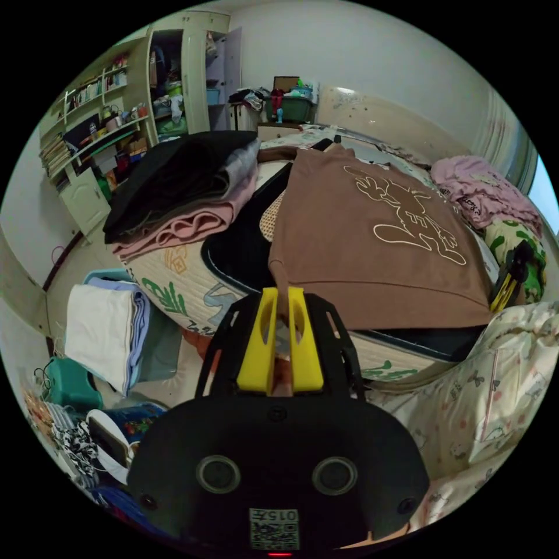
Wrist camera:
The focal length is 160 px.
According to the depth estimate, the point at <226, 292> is 20.7 centimetres from the camera.
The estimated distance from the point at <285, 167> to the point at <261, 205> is 22.7 centimetres.
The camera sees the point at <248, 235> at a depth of 22.0 centimetres.
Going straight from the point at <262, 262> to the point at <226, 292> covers 6.1 centimetres.
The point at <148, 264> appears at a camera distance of 24.7 centimetres.
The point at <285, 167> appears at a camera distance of 38.4 centimetres.
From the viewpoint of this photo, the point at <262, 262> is 20.0 centimetres away.
